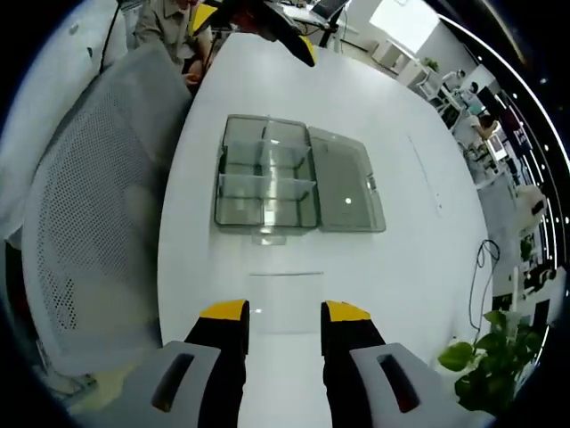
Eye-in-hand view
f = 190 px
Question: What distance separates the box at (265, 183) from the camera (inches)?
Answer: 8.3

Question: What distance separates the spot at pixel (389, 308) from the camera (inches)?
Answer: 9.8

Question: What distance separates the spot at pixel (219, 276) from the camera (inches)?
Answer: 8.1

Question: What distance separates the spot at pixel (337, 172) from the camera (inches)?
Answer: 10.7

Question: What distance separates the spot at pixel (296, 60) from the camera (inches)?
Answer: 16.7

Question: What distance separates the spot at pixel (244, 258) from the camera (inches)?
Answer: 8.7

